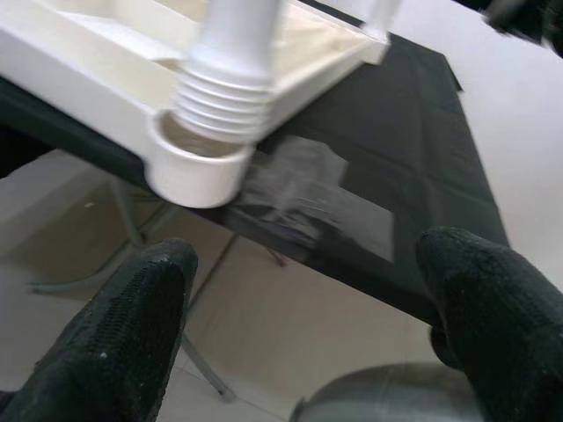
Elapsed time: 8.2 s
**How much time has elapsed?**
8.2 seconds

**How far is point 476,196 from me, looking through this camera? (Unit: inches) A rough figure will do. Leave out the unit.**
14

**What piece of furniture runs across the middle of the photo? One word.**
Table

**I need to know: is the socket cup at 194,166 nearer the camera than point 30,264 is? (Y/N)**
Y

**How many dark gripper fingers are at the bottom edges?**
There are two dark gripper fingers.

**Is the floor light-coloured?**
Yes, it's light-coloured.

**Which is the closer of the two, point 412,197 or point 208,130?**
point 208,130

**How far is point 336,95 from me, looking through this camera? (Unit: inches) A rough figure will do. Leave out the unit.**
17

